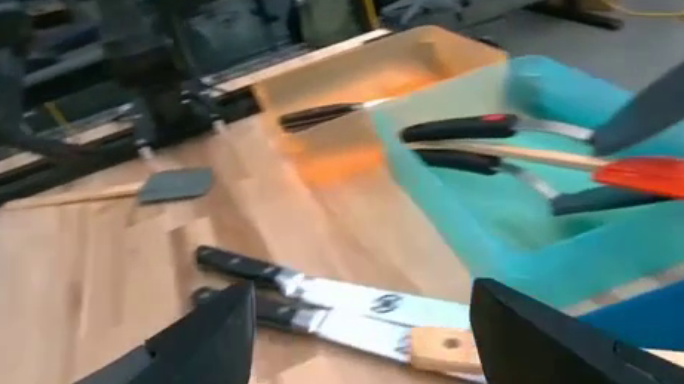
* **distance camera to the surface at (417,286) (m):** 0.4
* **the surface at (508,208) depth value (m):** 0.4
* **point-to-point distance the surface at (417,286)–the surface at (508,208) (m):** 0.1
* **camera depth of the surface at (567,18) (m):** 3.2
